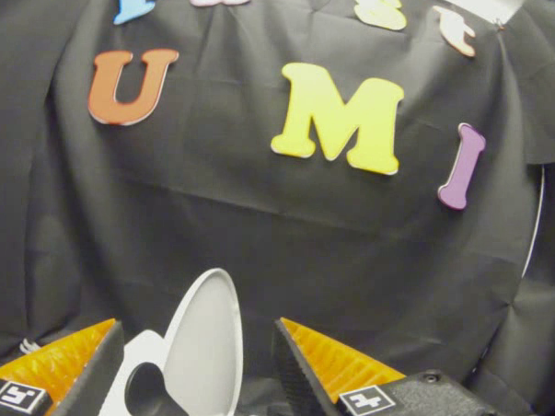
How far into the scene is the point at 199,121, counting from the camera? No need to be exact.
991 mm
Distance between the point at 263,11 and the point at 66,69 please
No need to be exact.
908 mm
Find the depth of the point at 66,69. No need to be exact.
920 mm
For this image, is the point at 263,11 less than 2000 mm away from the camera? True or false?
true
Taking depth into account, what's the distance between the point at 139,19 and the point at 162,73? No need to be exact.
487 mm
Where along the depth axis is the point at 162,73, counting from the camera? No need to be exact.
970 mm
